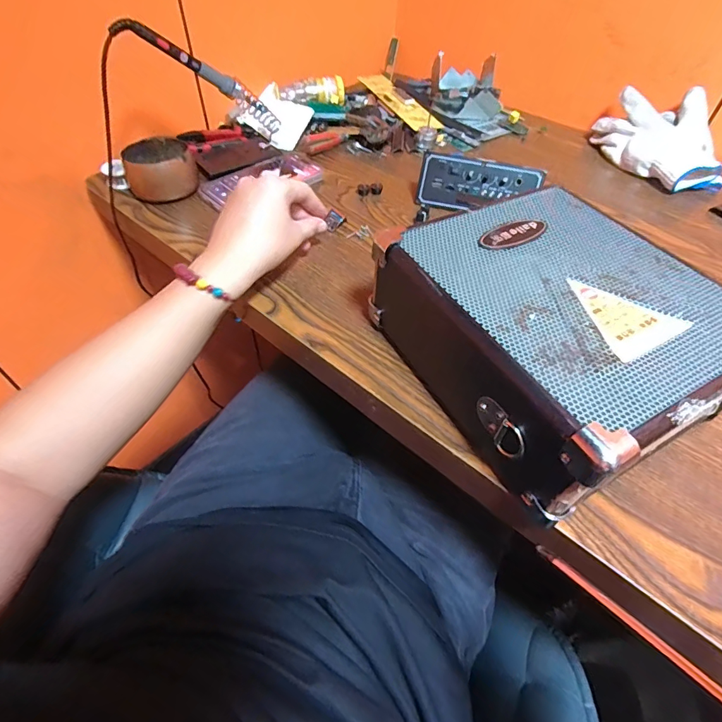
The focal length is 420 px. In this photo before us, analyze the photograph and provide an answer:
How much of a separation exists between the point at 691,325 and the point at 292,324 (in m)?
0.32

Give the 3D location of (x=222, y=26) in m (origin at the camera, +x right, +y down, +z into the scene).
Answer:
(-0.197, -0.478, 0.602)

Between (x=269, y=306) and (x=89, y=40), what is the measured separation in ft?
1.18

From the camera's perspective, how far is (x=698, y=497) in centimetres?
31.3

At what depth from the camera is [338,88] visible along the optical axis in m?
0.68

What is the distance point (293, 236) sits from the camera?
409 millimetres

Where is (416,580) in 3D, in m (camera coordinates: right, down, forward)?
(0.054, 0.213, 0.408)

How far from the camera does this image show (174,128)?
1.961 ft

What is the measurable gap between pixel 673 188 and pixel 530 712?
66.0 cm

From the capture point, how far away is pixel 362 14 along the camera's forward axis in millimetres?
761

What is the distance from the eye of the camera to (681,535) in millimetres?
296

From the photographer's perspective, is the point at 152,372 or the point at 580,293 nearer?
the point at 580,293

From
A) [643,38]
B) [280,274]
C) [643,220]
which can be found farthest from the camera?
[643,38]

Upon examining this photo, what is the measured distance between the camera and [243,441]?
487 mm

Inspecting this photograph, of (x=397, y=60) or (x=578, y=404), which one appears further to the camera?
(x=397, y=60)

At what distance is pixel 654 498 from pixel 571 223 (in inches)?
9.05

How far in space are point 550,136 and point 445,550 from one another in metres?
0.68

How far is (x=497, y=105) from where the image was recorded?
2.345 feet

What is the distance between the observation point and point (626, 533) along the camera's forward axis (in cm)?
29.4

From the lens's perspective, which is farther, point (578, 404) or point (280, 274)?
point (280, 274)

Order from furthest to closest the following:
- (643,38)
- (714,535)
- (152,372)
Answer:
(643,38) → (152,372) → (714,535)

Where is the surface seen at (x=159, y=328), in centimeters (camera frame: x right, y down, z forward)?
(-17.1, -2.8, 35.6)

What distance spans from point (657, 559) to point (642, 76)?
710mm
